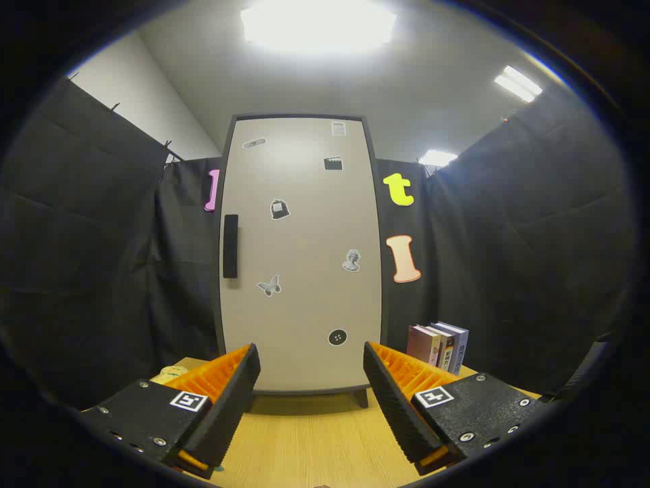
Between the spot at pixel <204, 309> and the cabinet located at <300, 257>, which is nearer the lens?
the cabinet located at <300, 257>
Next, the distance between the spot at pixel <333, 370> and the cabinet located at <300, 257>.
29.2 cm
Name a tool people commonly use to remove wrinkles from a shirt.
A clothes iron
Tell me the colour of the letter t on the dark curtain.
The letter t is yellow.
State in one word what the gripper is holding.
Nothing
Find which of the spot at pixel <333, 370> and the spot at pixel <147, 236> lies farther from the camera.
the spot at pixel <147, 236>
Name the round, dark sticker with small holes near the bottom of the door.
It is a sticker of a button.
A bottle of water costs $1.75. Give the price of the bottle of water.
$1.75
